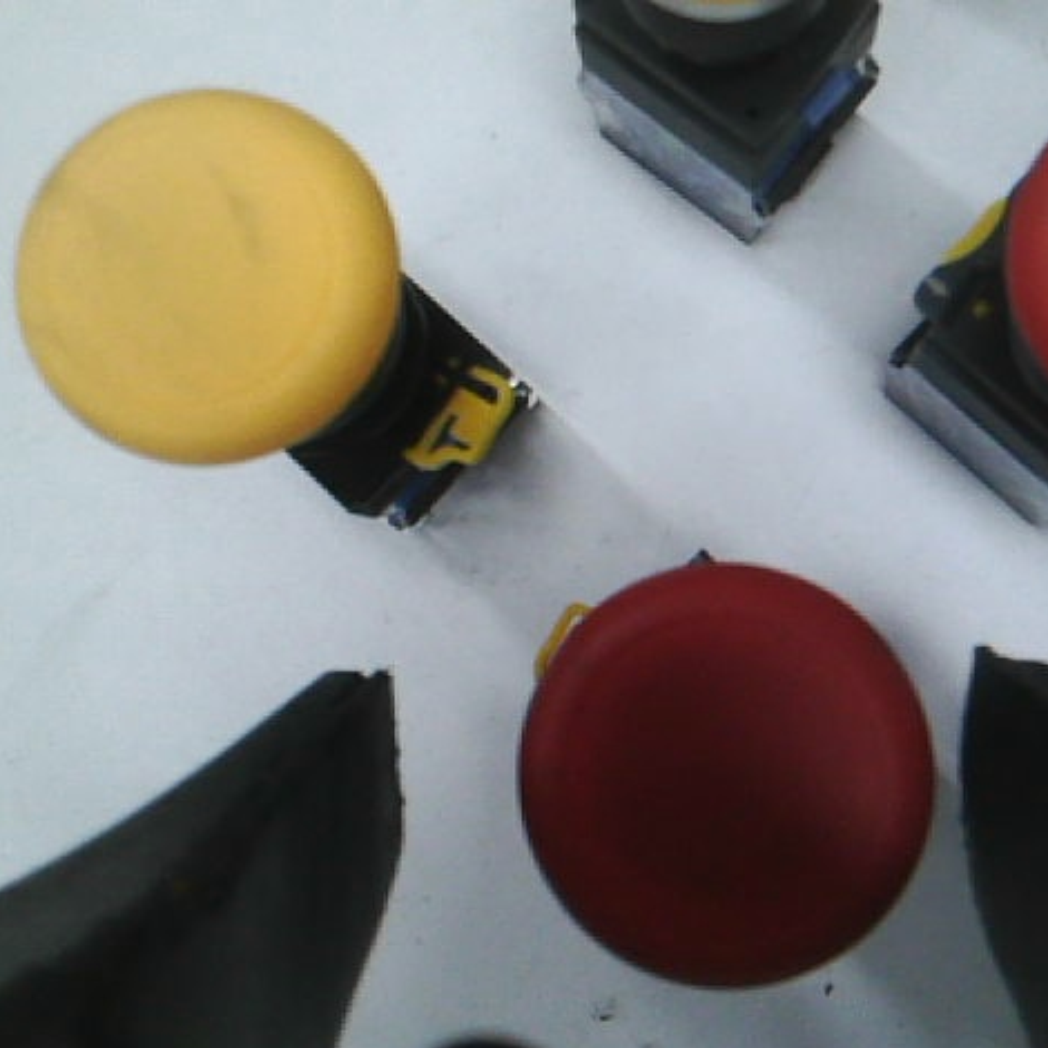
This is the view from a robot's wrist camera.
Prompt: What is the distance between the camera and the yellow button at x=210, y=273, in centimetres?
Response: 10.7

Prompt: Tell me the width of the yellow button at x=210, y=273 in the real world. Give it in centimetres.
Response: 3.7

